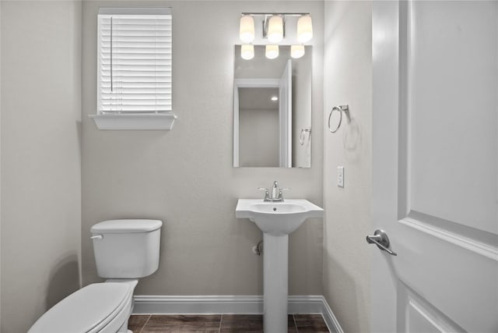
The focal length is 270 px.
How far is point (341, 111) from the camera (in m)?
1.54
